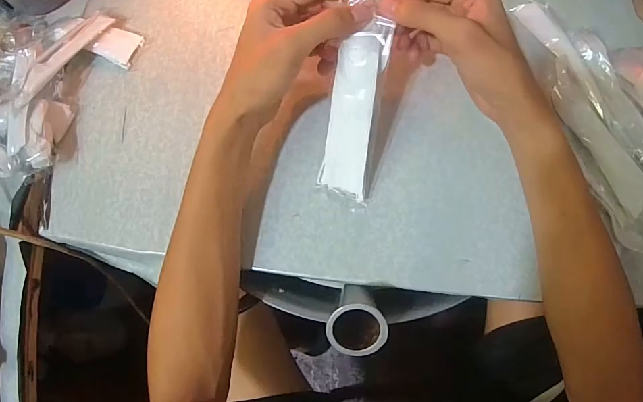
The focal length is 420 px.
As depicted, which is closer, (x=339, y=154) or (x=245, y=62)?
(x=245, y=62)

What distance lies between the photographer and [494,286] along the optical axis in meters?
0.325

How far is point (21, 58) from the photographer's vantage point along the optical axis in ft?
1.218

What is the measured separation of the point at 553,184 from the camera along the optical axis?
0.270 metres

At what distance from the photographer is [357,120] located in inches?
12.29

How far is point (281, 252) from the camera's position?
1.150ft

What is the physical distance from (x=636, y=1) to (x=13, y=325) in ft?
2.677

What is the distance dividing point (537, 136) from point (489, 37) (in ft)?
0.262

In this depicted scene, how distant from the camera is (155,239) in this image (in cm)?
36.3

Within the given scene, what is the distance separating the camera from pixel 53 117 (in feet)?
1.244

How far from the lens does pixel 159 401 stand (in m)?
0.291

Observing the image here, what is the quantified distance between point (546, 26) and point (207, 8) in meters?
0.358

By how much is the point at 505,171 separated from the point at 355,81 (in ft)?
0.514

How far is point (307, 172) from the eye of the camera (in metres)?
0.360

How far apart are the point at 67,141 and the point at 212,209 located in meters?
0.234

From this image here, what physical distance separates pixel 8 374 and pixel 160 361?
242 millimetres

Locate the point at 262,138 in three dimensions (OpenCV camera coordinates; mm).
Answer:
(-52, -55, 362)

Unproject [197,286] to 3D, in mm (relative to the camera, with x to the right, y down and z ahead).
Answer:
(-96, 64, 302)

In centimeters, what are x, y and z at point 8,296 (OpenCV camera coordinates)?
(-35.6, 10.0, 36.0)
